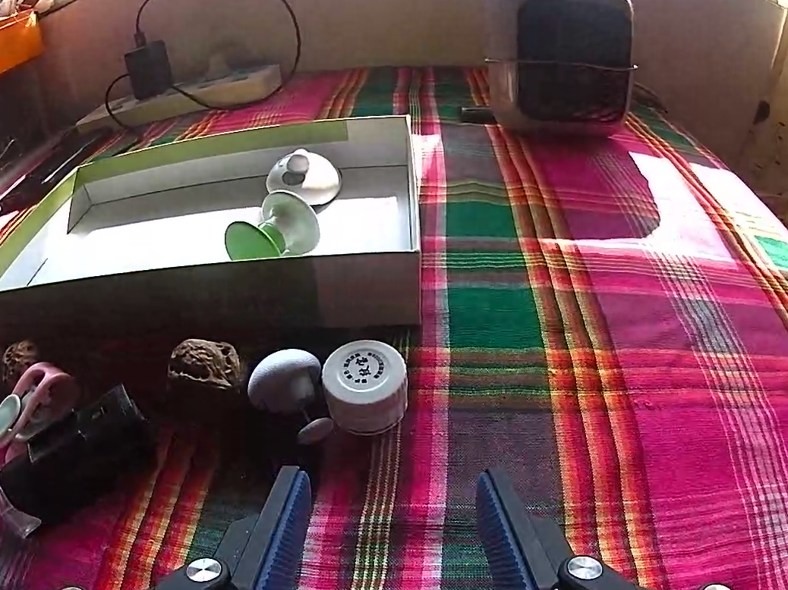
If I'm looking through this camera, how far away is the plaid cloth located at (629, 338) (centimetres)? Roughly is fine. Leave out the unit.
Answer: 17
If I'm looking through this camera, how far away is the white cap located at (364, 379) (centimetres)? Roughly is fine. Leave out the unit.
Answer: 14
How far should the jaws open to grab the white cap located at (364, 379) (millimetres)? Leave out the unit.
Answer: 26
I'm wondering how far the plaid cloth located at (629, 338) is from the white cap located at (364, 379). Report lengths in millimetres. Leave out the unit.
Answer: 112
